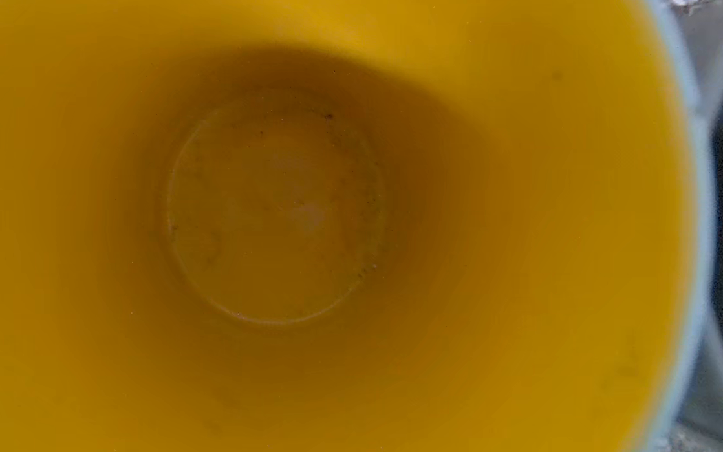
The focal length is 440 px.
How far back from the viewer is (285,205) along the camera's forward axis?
13.5 cm

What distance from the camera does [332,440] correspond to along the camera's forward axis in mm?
73

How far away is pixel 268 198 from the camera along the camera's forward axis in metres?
0.134

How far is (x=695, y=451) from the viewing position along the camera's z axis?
19.8cm
